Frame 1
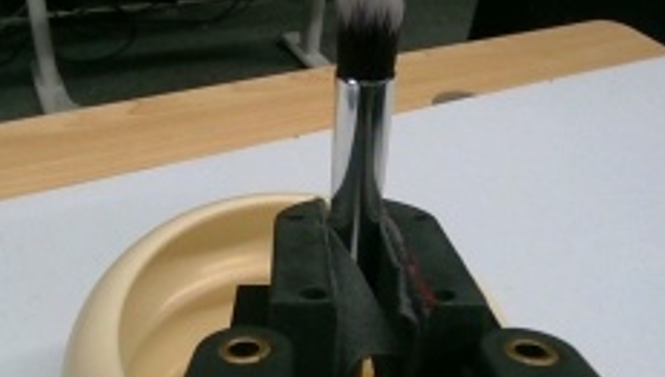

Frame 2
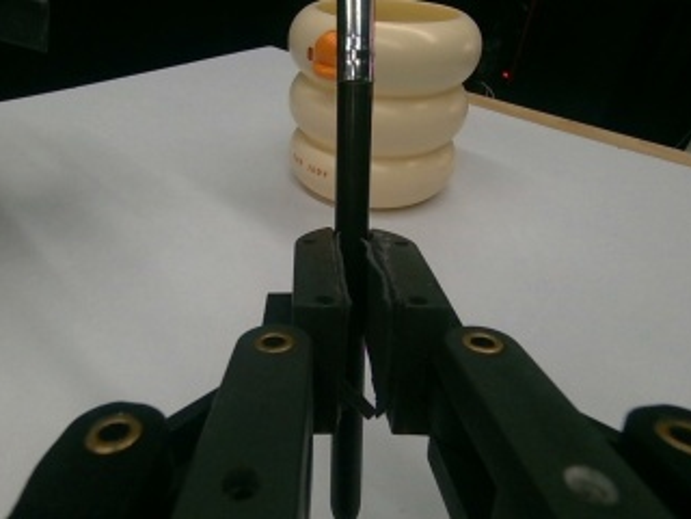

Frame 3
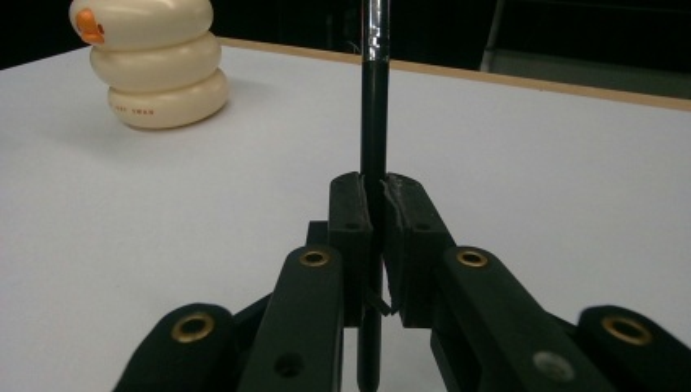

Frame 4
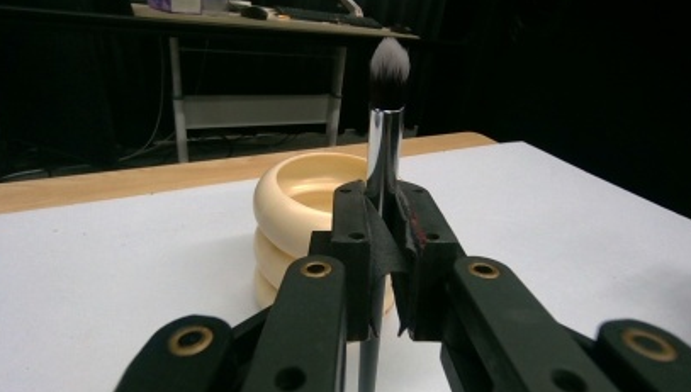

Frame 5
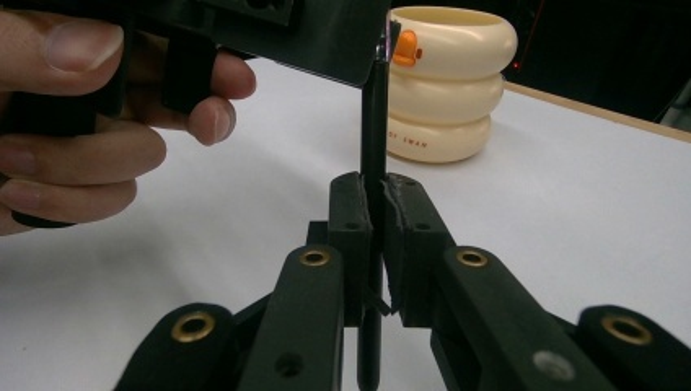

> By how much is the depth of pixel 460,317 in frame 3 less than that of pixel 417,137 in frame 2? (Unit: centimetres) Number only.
19
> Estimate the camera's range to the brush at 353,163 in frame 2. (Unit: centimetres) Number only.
9
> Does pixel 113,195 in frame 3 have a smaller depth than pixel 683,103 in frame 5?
Yep.
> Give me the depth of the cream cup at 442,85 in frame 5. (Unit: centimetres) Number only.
23
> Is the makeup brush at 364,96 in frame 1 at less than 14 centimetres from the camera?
Yep.
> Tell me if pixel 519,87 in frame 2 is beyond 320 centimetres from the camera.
Nope.
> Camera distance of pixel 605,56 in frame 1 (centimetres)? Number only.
55
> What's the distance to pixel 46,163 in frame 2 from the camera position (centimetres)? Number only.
29
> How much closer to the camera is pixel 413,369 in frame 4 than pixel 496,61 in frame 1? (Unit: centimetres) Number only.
28
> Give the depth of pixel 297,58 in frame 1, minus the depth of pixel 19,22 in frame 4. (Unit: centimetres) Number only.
119
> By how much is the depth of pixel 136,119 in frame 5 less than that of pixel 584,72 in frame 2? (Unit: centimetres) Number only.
140
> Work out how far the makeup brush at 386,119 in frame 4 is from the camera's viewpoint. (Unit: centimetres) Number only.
9
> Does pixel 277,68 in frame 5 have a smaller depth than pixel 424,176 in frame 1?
Nope.
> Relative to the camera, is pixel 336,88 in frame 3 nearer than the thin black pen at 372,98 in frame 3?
Nope.
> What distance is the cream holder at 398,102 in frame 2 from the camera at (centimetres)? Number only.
23
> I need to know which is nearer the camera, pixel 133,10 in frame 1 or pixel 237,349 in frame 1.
pixel 237,349 in frame 1
